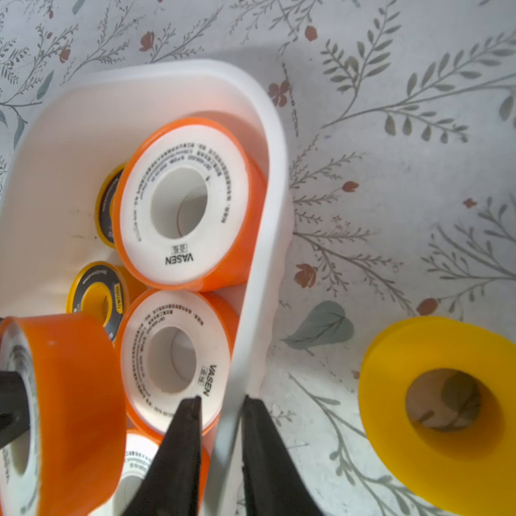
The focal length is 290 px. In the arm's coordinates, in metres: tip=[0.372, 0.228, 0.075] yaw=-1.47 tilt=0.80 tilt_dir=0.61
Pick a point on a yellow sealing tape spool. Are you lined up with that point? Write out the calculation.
Yellow sealing tape spool: at (497, 468)
Where the gripper would land if lowered straight down: (221, 417)
Gap right in the picture: about 0.078 m
Gap up in the picture: about -0.013 m
Picture right, in the arm's axes = (cos(yaw), sin(yaw)) = (cos(-1.47), sin(-1.47)) = (0.101, -0.995)
Picture up, in the arm's axes = (-sin(yaw), cos(yaw)) = (0.995, 0.101)
Move = gap right * picture right + gap up * picture up = 0.078 * (0.101, -0.995) + (-0.013) * (0.995, 0.101) = (-0.005, -0.079) m
Goal = tip + move = (0.372, 0.228) + (-0.005, -0.079) = (0.367, 0.149) m
Length of the move = sqrt((-0.005)^2 + (-0.079)^2) = 0.079 m
Lined up (within 0.02 m)? 0.079 >= 0.02, so no
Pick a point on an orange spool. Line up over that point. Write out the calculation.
Orange spool: at (187, 248)
Where the gripper would land if lowered straight down: (221, 417)
Gap right in the picture: about -0.020 m
Gap up in the picture: about 0.057 m
Picture right, in the arm's axes = (cos(yaw), sin(yaw)) = (cos(-1.47), sin(-1.47)) = (0.101, -0.995)
Picture up, in the arm's axes = (-sin(yaw), cos(yaw)) = (0.995, 0.101)
Move = gap right * picture right + gap up * picture up = -0.020 * (0.101, -0.995) + 0.057 * (0.995, 0.101) = (0.055, 0.026) m
Goal = tip + move = (0.372, 0.228) + (0.055, 0.026) = (0.427, 0.254) m
Length of the move = sqrt(0.055^2 + 0.026^2) = 0.061 m
Lined up to begin with (within 0.02 m)? 0.061 >= 0.02, so no
